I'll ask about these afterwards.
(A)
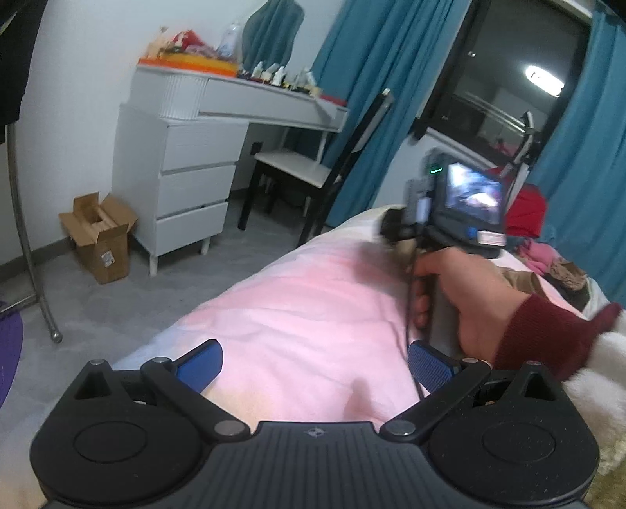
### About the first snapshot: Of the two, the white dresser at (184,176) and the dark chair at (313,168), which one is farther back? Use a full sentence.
When the white dresser at (184,176) and the dark chair at (313,168) are compared by camera distance, the farther is the dark chair.

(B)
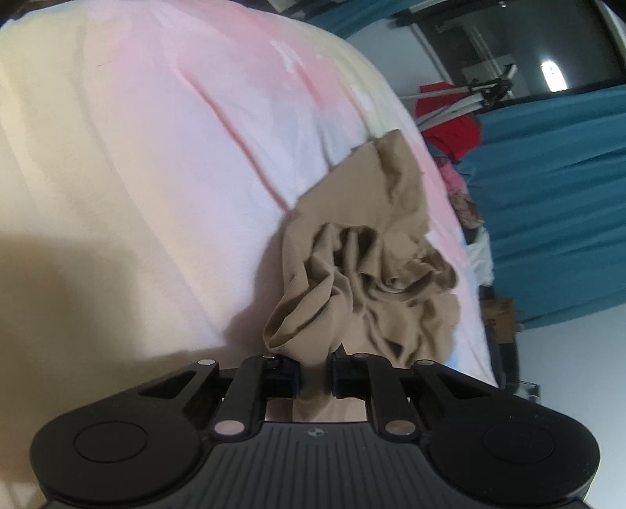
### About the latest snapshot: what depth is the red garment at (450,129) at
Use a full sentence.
The scene depth at the red garment at (450,129) is 1.179 m.

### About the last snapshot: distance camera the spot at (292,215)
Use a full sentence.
Relative to the camera, the spot at (292,215) sits at a depth of 0.228 m.

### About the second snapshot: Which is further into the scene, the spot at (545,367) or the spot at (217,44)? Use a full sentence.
Of the spot at (545,367) and the spot at (217,44), the one farther from the camera is the spot at (545,367).

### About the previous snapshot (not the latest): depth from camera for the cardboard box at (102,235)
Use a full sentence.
Judging by eye, the cardboard box at (102,235) is 0.802 m from the camera.

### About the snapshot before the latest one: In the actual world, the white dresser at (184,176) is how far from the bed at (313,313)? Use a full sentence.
The distance separating the white dresser at (184,176) and the bed at (313,313) is roughly 0.846 m.

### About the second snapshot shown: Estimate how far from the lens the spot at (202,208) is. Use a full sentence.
From where the picture was taken, the spot at (202,208) is about 0.166 m away.

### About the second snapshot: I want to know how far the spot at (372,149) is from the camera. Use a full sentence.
Relative to the camera, the spot at (372,149) sits at a depth of 0.353 m.

